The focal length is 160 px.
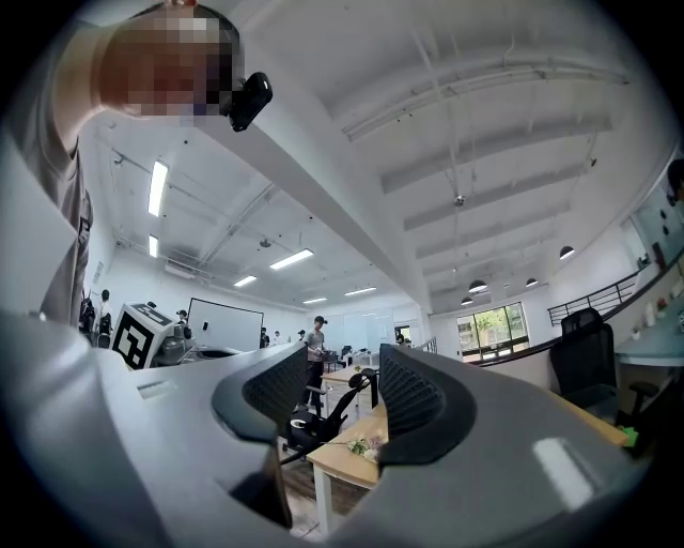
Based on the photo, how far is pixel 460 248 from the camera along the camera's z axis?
14.946 ft

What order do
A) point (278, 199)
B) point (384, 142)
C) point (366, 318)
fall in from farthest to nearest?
1. point (366, 318)
2. point (278, 199)
3. point (384, 142)

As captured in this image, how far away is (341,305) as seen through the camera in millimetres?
6894

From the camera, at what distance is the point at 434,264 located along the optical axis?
5.550 metres

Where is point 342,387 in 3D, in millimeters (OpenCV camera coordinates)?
(25, 3358, 4024)

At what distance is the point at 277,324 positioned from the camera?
644.4 centimetres

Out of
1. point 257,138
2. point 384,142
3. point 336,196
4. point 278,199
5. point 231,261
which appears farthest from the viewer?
point 231,261

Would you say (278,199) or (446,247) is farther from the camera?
(446,247)

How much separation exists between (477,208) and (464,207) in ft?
1.467

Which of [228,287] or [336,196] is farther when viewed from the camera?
[228,287]

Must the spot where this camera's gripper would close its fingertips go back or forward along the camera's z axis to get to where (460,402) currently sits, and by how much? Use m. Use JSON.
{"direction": "back", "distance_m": 0.069}

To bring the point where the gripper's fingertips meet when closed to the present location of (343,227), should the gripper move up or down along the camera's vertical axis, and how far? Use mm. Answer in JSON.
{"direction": "up", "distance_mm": 425}

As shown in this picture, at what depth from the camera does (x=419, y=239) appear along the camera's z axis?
4339 mm

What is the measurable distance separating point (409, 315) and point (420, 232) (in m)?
3.596

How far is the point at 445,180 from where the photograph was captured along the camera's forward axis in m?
2.591

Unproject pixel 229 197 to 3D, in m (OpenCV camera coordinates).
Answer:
(-2.025, -1.319, 2.418)

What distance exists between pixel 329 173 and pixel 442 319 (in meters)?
8.425

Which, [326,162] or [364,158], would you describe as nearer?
[326,162]

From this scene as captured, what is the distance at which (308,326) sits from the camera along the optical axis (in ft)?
23.599

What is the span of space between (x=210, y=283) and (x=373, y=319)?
6.250m

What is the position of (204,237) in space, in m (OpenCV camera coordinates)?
(-3.504, -0.859, 3.356)

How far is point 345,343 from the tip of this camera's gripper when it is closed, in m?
6.619

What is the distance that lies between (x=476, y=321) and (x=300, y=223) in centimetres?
828.9

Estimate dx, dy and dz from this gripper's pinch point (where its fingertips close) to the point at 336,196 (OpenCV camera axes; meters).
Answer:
(-0.033, -0.596, 1.011)

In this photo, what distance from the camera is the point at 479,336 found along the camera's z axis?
577.0cm

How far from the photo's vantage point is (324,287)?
719.1 centimetres

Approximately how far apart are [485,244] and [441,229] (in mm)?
2094
